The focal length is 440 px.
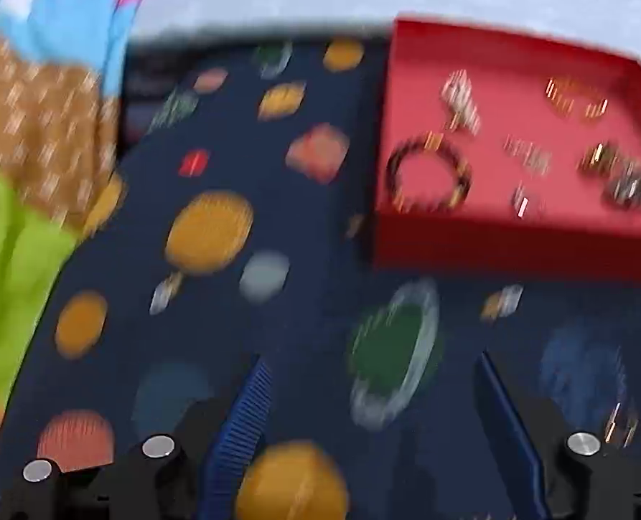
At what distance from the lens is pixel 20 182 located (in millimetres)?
281

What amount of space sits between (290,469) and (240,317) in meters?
0.08

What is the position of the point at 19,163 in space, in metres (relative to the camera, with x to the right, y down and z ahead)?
(-0.237, -0.071, 0.281)

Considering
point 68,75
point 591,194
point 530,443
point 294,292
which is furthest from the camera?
point 68,75

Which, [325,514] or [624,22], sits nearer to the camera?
[325,514]

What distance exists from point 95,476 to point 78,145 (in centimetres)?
31.8

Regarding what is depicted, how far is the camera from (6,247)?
262 mm

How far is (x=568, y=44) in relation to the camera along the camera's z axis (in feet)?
1.04

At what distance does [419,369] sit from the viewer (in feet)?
0.65

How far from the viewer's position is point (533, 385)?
0.19 meters

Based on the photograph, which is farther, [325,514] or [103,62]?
[103,62]

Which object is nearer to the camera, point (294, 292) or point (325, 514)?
point (325, 514)

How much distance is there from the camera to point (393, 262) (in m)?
0.23

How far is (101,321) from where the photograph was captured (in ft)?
0.73

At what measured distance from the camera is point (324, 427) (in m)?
0.18

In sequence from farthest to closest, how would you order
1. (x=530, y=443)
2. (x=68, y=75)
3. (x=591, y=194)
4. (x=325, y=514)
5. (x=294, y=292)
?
(x=68, y=75) → (x=591, y=194) → (x=294, y=292) → (x=325, y=514) → (x=530, y=443)

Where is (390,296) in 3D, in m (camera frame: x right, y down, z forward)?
(0.035, 0.019, 0.221)

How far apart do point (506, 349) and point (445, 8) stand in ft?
1.14

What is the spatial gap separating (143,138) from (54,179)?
85 mm

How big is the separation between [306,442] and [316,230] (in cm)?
12.0

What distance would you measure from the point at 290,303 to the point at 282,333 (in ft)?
0.06

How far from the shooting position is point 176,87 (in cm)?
37.8

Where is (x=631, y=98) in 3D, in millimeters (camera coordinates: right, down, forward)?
(290, -153, 321)
